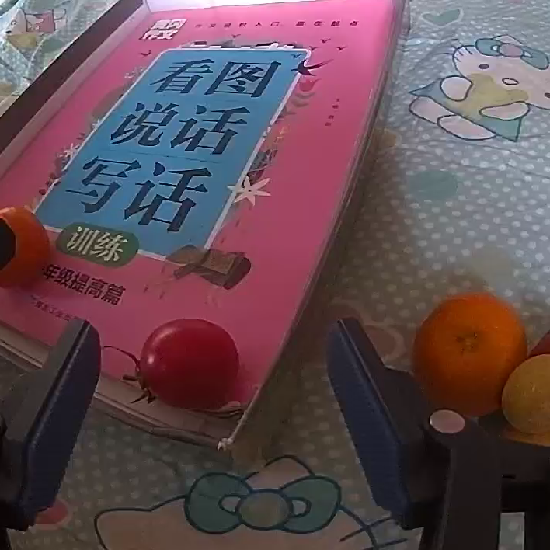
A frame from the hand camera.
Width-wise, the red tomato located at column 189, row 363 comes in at 3.5 centimeters.
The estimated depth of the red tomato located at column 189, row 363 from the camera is 14.5 centimeters.
